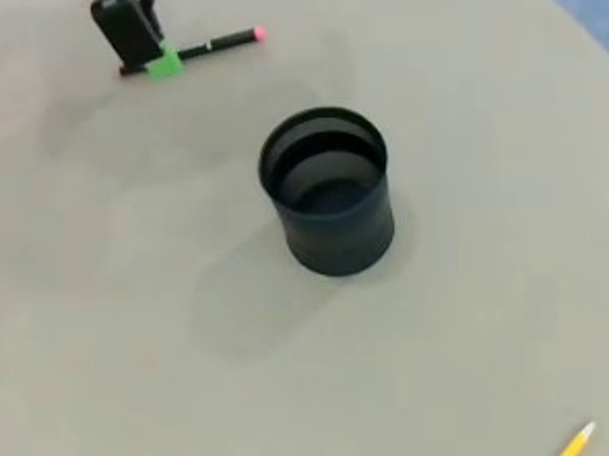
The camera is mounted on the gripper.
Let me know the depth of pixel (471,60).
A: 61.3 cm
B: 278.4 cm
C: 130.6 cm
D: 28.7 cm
A: 61.3 cm
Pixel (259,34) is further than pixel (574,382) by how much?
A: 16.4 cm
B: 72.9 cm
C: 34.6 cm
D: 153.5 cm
A: 16.4 cm
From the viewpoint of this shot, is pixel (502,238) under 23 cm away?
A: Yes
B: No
B: No
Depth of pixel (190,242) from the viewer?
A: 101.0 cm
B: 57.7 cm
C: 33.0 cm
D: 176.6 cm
B: 57.7 cm
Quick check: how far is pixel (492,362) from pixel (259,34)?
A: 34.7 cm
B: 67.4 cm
A: 34.7 cm
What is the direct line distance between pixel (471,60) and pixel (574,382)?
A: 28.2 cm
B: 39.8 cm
A: 28.2 cm
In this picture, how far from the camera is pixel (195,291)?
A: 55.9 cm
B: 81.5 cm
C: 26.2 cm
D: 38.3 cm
A: 55.9 cm
